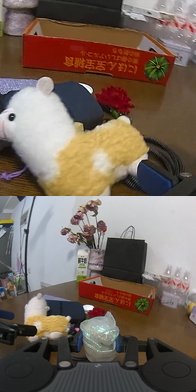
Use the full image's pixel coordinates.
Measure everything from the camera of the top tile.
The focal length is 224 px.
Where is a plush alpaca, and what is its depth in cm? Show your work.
Position in the image: (67, 144)
Endpoints: (23, 89), (113, 184)
Span in the image = √((113 − 23)² + (184 − 89)²) = 131 px
Real span ≈ 10.8 cm
Distance = focal length × real span / span in the image = 224 × 10.8 / 131 = 18.5 cm
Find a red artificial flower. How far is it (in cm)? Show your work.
Position in the image: (115, 98)
Endpoints: (104, 87), (127, 115)
Span in the image = √((127 − 104)² + (115 − 87)²) = 36 px
Real span ≈ 5.4 cm
Distance = focal length × real span / span in the image = 224 × 5.4 / 36 = 33.6 cm
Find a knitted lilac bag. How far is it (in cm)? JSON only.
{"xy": [10, 84], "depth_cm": 26.1}
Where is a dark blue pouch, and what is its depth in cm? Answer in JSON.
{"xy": [79, 102], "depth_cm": 27.9}
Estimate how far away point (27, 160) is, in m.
0.170
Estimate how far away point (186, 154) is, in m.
0.265
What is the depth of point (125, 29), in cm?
61.6
